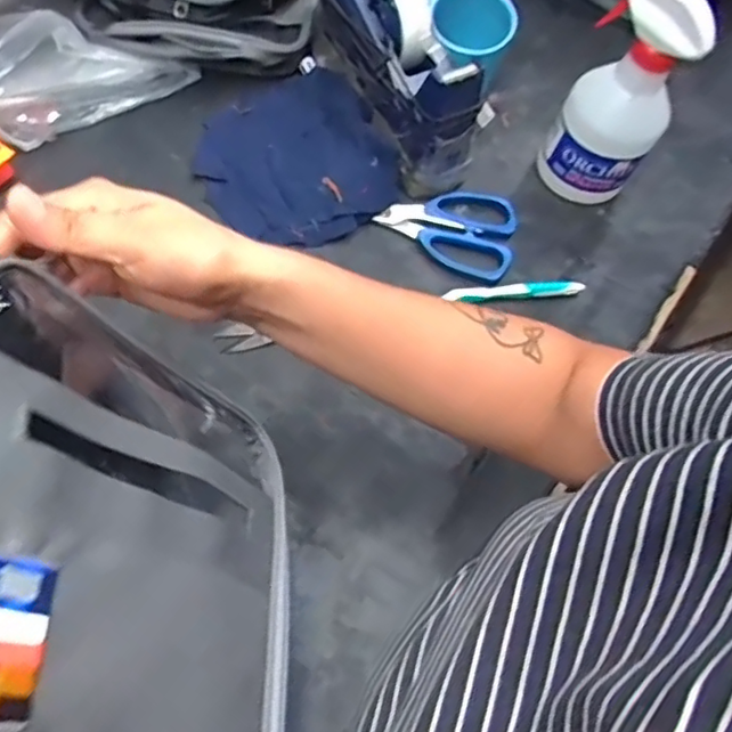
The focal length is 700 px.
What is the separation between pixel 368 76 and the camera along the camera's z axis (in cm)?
56.5

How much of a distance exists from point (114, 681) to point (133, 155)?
0.455m

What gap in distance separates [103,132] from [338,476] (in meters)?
0.364

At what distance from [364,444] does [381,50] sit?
312 millimetres

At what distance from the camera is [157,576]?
0.947 ft

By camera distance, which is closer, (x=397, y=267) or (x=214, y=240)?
(x=214, y=240)

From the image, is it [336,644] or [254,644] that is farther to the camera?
[336,644]

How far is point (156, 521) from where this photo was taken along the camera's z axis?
0.293 m

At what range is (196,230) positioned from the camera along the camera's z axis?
0.998 ft

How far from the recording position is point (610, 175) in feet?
1.916

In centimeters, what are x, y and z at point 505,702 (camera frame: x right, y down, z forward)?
(4.9, 11.9, 26.4)

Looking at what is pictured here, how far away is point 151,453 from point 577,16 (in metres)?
0.650

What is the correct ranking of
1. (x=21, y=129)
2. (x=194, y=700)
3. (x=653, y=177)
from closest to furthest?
1. (x=194, y=700)
2. (x=21, y=129)
3. (x=653, y=177)

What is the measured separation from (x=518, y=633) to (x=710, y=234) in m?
0.481

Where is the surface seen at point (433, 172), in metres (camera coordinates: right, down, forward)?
(0.056, -0.161, 0.576)

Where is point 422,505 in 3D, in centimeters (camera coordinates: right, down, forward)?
(3.8, 9.5, 49.5)

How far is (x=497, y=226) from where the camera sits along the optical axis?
0.591 metres

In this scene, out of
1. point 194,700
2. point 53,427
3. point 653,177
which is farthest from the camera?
point 653,177

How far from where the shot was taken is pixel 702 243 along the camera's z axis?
24.51 inches

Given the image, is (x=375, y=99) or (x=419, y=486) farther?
(x=375, y=99)

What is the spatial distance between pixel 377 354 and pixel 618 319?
28.8 centimetres

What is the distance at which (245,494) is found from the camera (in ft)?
1.192

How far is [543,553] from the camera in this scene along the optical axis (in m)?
0.274
